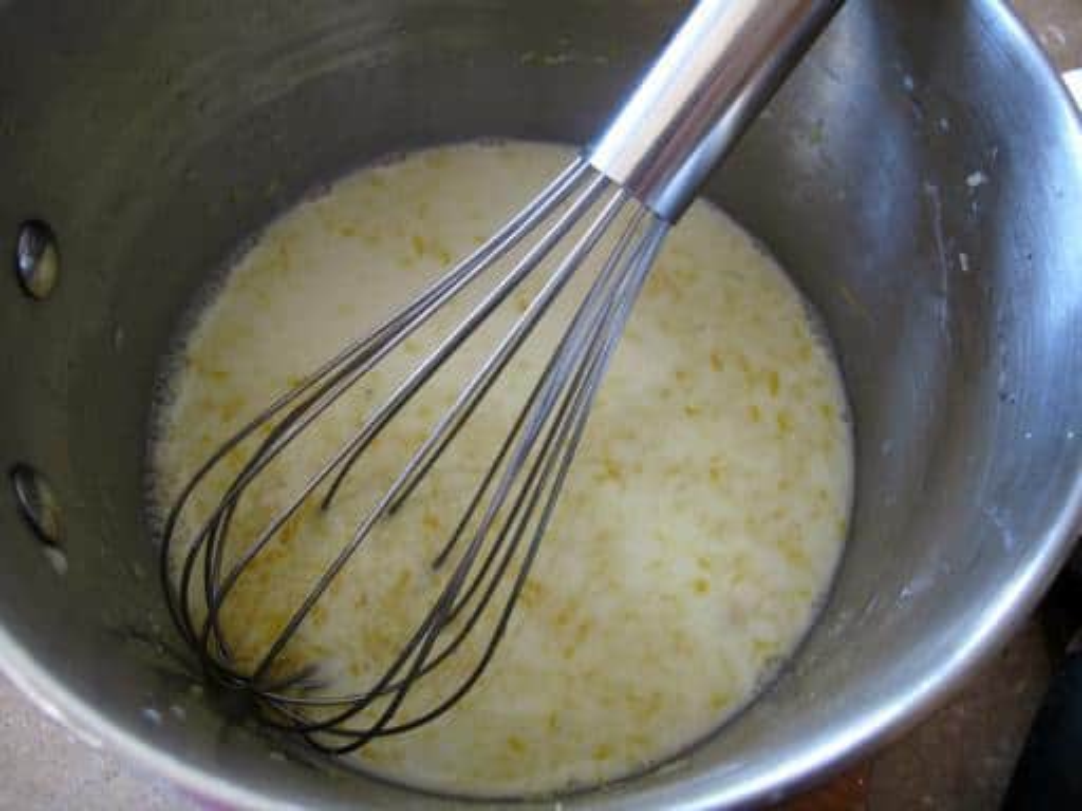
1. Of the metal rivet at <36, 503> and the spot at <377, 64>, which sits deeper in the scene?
the spot at <377, 64>
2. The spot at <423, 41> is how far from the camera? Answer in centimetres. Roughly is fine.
34 centimetres
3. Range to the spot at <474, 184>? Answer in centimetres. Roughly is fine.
37 centimetres
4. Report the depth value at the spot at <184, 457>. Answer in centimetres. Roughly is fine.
33 centimetres
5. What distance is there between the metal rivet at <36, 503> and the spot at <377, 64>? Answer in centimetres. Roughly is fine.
13 centimetres
